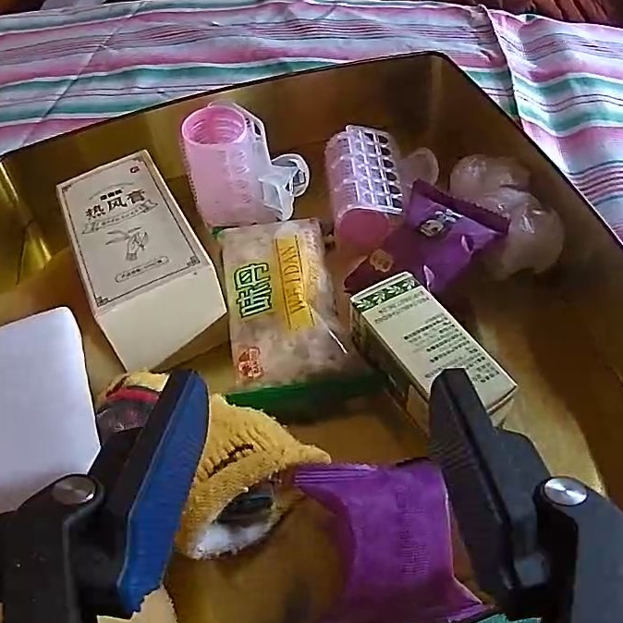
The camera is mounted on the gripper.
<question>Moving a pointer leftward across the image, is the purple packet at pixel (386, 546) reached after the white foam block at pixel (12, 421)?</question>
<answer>no</answer>
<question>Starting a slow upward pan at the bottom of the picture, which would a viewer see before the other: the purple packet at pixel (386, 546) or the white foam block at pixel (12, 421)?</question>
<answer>the purple packet</answer>
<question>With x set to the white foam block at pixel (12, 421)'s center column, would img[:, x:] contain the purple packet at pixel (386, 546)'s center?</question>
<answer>yes</answer>
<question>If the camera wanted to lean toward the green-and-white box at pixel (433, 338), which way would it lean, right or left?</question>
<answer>right</answer>
